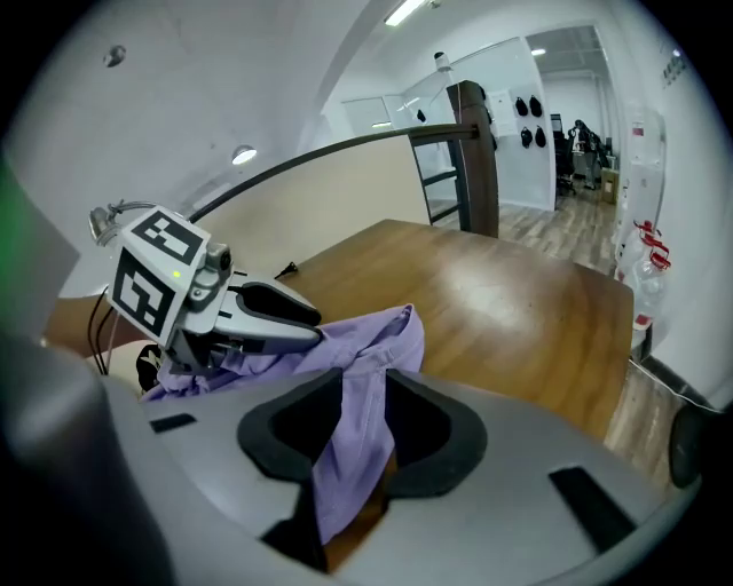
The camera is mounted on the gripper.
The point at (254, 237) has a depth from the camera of 408 millimeters.
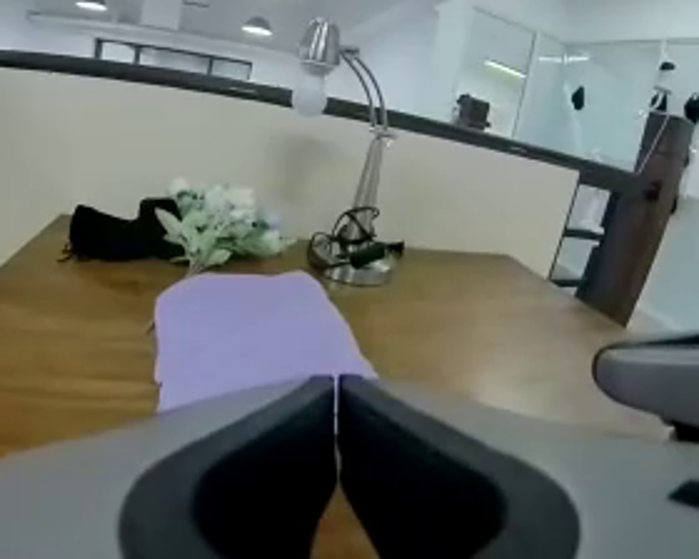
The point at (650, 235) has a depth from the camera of 1256 millimeters.
